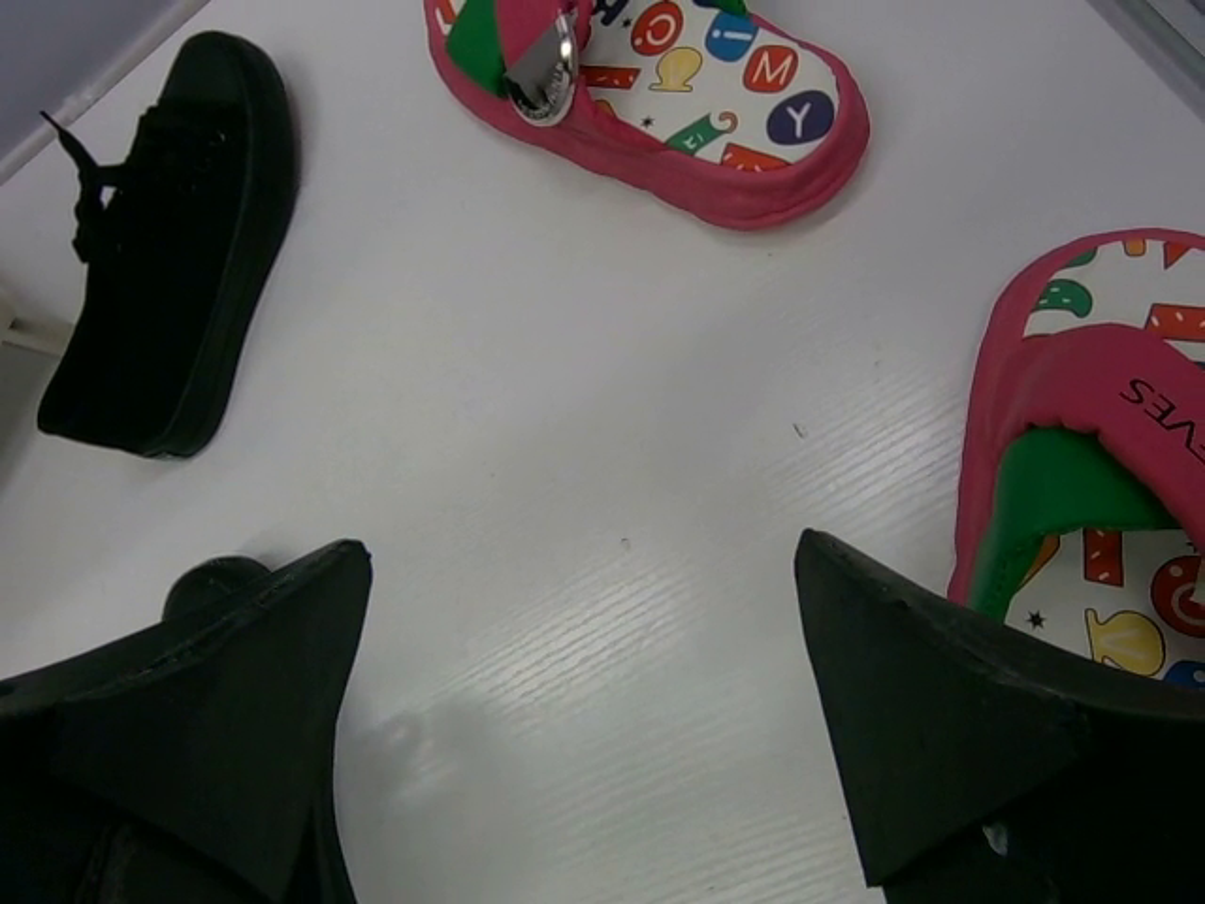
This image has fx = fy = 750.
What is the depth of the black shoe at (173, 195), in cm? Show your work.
True size ≈ 23.7 cm
Opposite edges: (158, 457), (182, 47)
Size in pixels = √((182 − 158)² + (457 − 47)²) = 411 px
Depth = focal length × true size ÷ size in pixels = 750 × 23.7 ÷ 411 = 43.2 cm
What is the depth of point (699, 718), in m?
0.313
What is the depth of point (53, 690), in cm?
7.6
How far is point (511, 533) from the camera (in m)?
0.356
